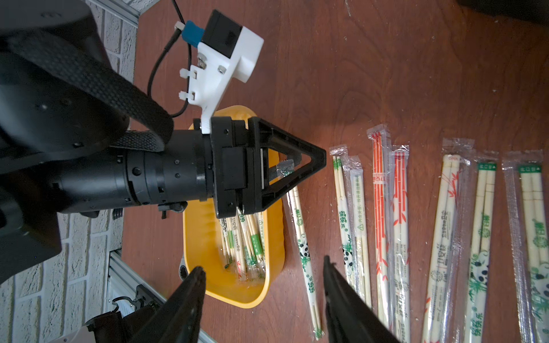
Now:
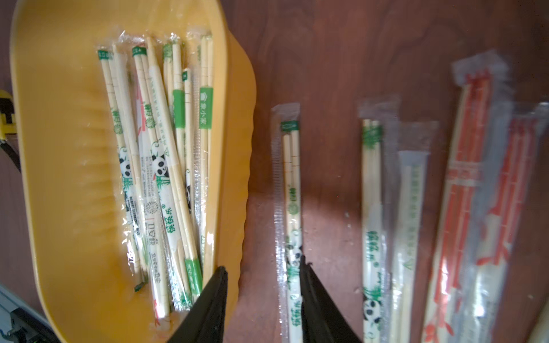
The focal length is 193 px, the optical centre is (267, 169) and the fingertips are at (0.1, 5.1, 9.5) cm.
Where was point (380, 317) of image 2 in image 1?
[352, 262]
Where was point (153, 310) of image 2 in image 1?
[237, 271]
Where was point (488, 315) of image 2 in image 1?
[403, 252]
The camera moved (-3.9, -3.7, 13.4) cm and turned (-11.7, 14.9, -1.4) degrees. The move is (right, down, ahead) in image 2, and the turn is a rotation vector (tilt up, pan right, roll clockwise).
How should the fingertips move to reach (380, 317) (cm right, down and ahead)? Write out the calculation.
Same point in image 1: (352, 262)
Lens distortion: small
Corrected for the turn = (352, 262) rotated by (11.7, -14.9, 1.4) degrees = (292, 214)
Parallax in y = 214 - 317 = -103 px
Pixels from centre = 214 - 169 = 45 px
Depth = (focal length × move down - pixels from centre × move ahead) / parallax = (193 × (-3.7) - 45 × 13.4) / (-103) = (-714.1 - 603) / (-103) = -1317.1 / (-103) = 12.8 cm
Right of the camera ≈ 7.5 cm
Down from the camera ≈ 9.2 cm
From the fingertips = (right, down, depth) - fingertips = (7.5, 9.2, 12.8) - (0.1, 5.1, 9.5) = (7.4, 4.1, 3.3) cm
If I closed now, would that point be between the fingertips? no
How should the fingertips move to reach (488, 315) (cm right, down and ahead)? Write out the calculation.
Same point in image 1: (403, 252)
Lens distortion: small
Corrected for the turn = (403, 252) rotated by (11.7, -14.9, 1.4) degrees = (332, 203)
Parallax in x = 332 - 488 = -156 px
Pixels from centre = 332 - 267 = 65 px
Depth = (focal length × move right - pixels from centre × move ahead) / parallax = (193 × (-3.9) - 65 × 13.4) / (-156) = (-752.7 - 871) / (-156) = -1623.7 / (-156) = 10.4 cm
Right of the camera ≈ 12.0 cm
Down from the camera ≈ 7.4 cm
From the fingertips = (right, down, depth) - fingertips = (12.0, 7.4, 10.4) - (0.1, 5.1, 9.5) = (11.9, 2.3, 0.9) cm
If I closed now, would that point be between the fingertips? no
